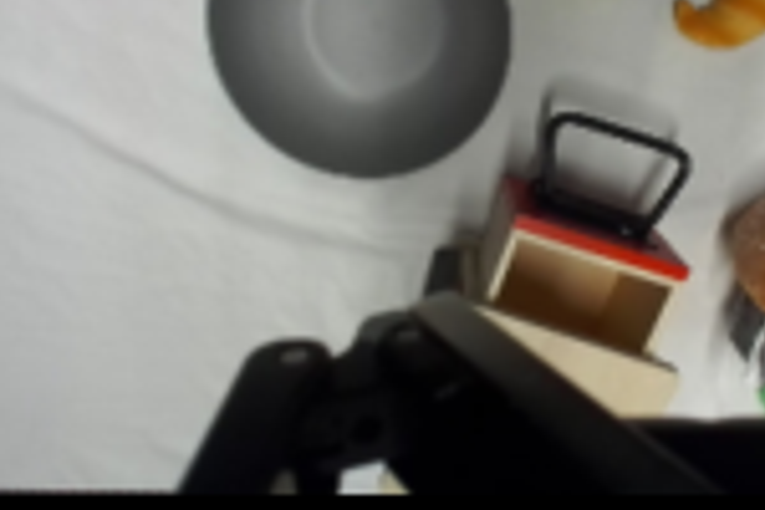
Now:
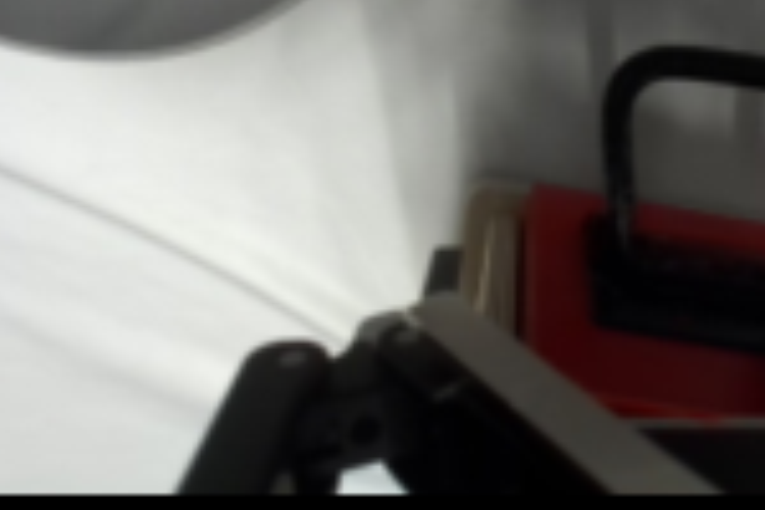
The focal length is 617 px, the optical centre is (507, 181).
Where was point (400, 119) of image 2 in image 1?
[426, 213]
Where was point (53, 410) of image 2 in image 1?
[180, 344]
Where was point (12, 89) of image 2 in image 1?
[240, 171]
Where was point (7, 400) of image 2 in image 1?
[153, 335]
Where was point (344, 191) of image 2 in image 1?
[390, 242]
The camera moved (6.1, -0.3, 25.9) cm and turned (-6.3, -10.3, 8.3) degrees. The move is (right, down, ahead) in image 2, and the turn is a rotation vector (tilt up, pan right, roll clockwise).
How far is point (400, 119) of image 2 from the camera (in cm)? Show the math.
In image 1: (426, 213)
Lens distortion: small
With the camera's turn undone = (426, 213) rotated by (6.3, 10.3, -8.3) degrees = (538, 148)
Parallax in x = 538 - 400 = 138 px
Pixels from centre = 538 - 507 = 31 px
Depth = (focal length * move right - pixels from centre * move ahead) / parallax = (617 * 6.1 - 31 * 25.9) / 138 = (3763.7 - 802.9) / 138 = 2960.8 / 138 = 21.5 cm
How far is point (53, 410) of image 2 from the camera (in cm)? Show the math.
In image 1: (180, 344)
Lens distortion: small
With the camera's turn undone = (180, 344) rotated by (6.3, 10.3, -8.3) degrees = (336, 298)
Parallax in x = 336 - 53 = 283 px
Pixels from centre = 336 - 507 = -171 px
Depth = (focal length * move right - pixels from centre * move ahead) / parallax = (617 * 6.1 - (-171) * 25.9) / 283 = (3763.7 - (-4428.9)) / 283 = 8192.6 / 283 = 28.9 cm
